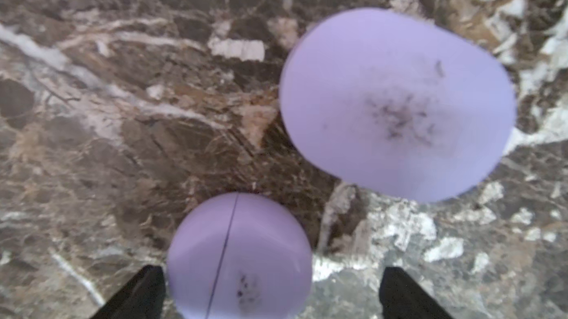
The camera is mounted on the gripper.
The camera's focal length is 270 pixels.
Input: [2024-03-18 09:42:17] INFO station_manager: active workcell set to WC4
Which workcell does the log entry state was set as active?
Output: WC4
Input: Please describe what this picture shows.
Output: The picture shows two smooth purple objects, a larger rounded one at the upper right and a smaller round one with a dark line across it at the lower left, on a brown, marble-patterned surface, with two dark, blurred tips at the bottom edge.
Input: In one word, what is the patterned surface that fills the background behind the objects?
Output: Marble
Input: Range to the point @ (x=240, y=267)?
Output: 85 millimetres
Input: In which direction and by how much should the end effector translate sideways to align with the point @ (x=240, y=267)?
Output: left: 10 millimetres
